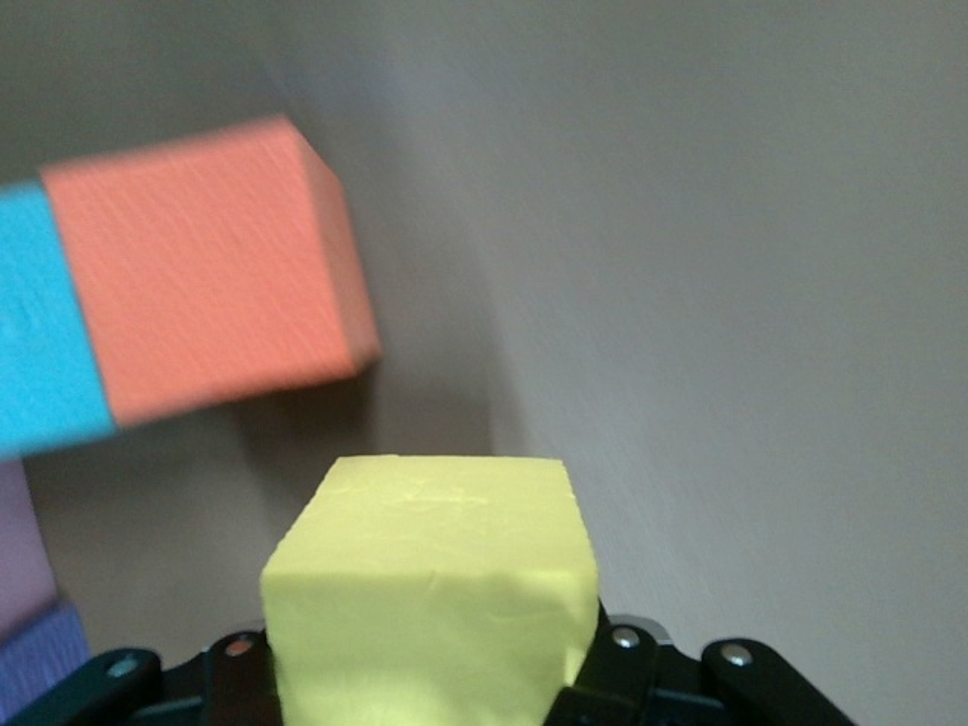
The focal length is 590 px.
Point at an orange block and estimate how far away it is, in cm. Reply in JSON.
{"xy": [209, 248], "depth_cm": 13.9}
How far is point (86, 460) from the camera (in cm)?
20.1
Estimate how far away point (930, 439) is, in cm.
22.1
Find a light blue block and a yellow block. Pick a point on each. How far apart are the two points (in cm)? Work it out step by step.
Light blue block: at (52, 392), depth: about 13.9 cm
Yellow block: at (431, 583), depth: about 10.7 cm
Gap in the image plane: about 10.0 cm
Depth gap = 13.9 - 10.7 = 3.2 cm
Distance = sqrt(gap in the image plane^2 + depth gap^2) = sqrt(10.0^2 + 3.2^2) = 10.5 cm
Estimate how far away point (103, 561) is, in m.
0.204
